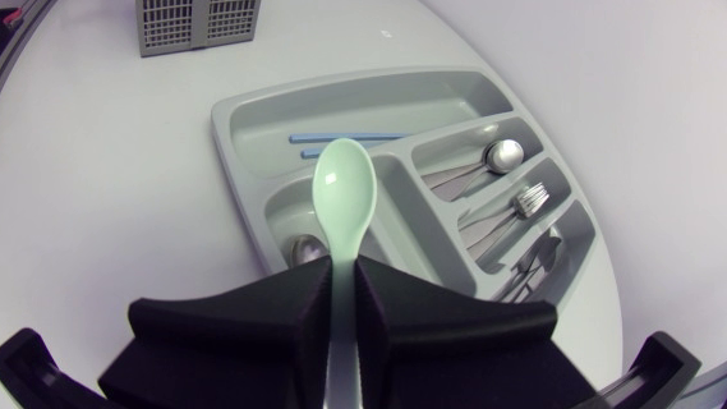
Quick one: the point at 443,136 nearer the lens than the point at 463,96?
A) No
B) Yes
B
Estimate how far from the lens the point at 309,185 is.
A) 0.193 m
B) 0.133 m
A
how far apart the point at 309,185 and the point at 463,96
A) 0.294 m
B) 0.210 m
A
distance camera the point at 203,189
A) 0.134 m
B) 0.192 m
B
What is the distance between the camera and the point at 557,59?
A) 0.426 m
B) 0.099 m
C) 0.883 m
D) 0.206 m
A
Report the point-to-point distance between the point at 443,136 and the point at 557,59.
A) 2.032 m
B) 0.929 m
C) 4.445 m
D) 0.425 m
D
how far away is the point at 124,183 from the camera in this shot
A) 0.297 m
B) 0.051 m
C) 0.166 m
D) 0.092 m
C
